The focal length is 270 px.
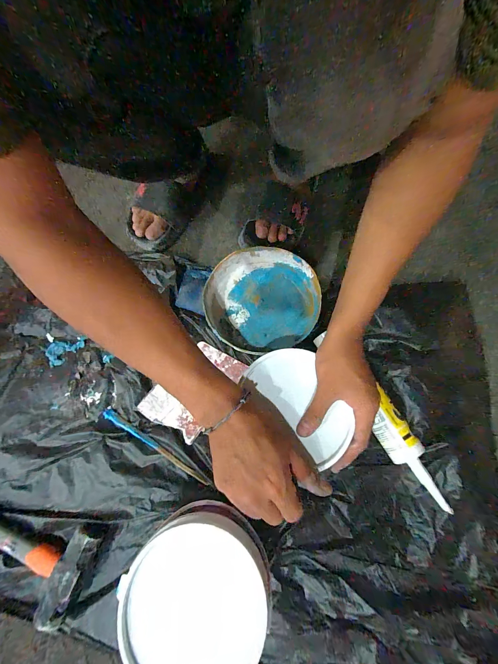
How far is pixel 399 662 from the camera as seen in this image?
334 millimetres

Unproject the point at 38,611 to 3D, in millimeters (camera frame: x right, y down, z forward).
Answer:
(-266, 353, 342)

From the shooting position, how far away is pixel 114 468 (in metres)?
0.419

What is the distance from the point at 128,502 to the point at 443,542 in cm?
44.9

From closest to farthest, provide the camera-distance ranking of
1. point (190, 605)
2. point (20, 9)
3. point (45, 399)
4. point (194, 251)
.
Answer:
point (190, 605)
point (20, 9)
point (45, 399)
point (194, 251)

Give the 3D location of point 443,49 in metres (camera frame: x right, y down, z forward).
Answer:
(0.233, -0.338, 0.324)

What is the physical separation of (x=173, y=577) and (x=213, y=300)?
0.389 metres

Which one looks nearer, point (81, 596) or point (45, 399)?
point (81, 596)

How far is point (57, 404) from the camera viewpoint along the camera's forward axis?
46.3 cm

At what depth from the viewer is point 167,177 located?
0.523m

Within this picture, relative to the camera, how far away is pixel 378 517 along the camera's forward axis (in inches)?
15.43

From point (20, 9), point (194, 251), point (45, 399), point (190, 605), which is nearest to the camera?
point (190, 605)

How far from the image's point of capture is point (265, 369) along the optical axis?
34.3 centimetres

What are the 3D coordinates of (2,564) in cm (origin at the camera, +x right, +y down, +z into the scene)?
(-33.8, 31.8, 37.1)

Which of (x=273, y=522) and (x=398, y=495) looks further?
(x=398, y=495)

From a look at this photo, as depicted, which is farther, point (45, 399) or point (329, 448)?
point (45, 399)

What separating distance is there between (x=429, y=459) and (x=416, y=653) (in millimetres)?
228

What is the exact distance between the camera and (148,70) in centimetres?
43.6

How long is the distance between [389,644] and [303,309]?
0.468 meters

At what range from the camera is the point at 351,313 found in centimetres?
31.8

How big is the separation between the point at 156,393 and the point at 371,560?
1.300 feet

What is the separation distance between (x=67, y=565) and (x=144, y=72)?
73.3 cm

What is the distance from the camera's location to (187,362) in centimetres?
26.6
